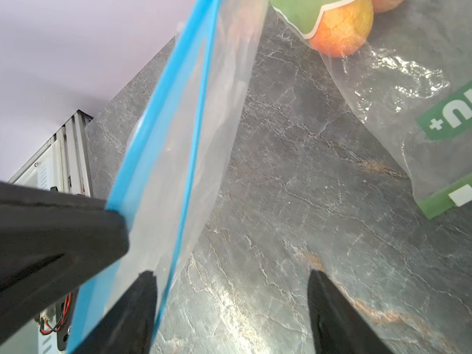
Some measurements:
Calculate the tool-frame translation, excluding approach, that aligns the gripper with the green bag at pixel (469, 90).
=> 209 millimetres right / 30 millimetres up
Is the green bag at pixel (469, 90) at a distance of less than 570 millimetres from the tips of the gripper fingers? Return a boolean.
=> true
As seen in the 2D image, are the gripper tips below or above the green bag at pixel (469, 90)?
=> below
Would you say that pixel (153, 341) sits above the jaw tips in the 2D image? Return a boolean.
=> false
